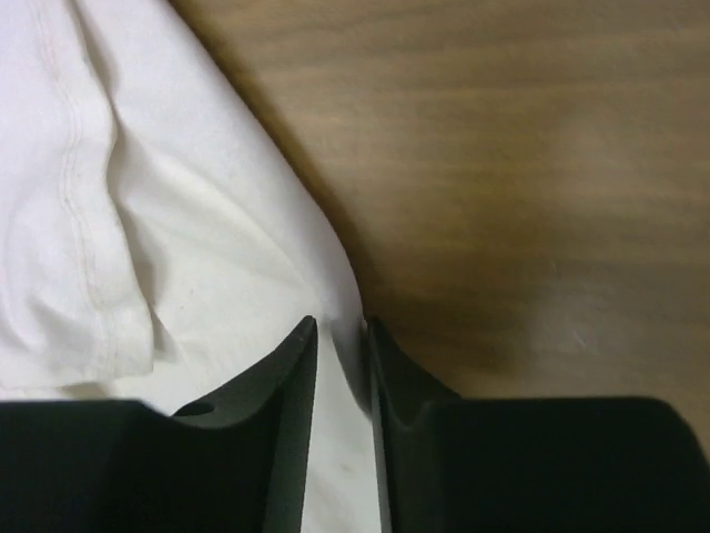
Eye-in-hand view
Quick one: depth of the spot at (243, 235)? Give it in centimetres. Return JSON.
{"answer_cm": 15.0}
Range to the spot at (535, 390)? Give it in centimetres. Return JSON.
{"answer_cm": 14.3}
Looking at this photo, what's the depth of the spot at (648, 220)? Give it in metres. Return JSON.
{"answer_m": 0.118}
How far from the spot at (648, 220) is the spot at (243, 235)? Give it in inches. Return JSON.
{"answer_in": 4.9}
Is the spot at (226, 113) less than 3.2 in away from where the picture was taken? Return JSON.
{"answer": false}
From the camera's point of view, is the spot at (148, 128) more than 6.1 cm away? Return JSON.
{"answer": true}
